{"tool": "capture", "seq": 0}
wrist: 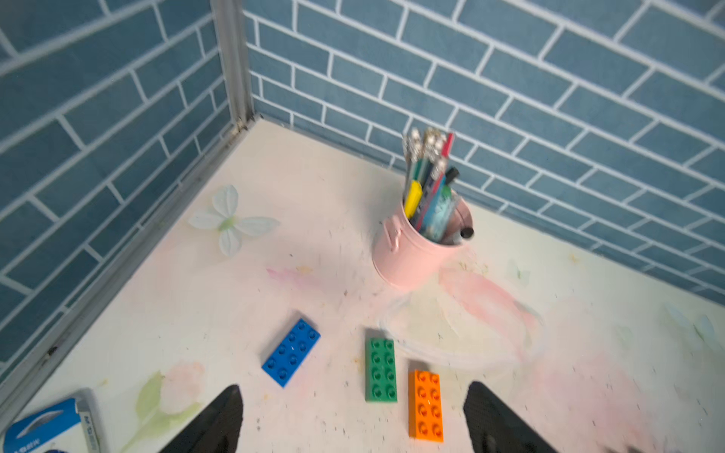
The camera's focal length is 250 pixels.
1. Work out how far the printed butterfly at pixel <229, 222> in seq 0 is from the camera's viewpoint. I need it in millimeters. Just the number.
379
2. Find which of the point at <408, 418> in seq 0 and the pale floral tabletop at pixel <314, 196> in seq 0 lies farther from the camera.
pale floral tabletop at pixel <314, 196> in seq 0
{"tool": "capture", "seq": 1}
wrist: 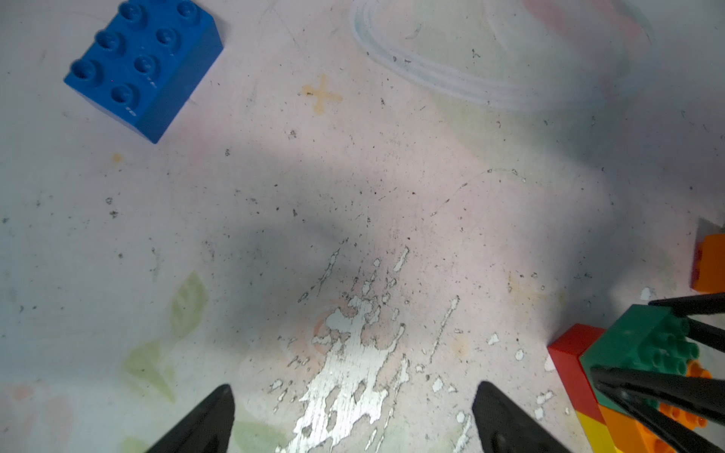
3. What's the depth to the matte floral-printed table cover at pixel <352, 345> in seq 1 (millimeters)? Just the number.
150
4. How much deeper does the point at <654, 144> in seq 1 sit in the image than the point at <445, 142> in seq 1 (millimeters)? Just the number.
43
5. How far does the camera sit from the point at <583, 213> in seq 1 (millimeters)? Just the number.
193
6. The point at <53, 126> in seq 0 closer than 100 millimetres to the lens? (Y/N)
N
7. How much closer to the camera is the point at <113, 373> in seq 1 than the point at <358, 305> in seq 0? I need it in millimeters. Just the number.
229
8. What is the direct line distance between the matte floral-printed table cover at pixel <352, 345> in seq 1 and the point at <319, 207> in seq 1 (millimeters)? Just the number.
78
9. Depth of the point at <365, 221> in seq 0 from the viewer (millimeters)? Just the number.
433
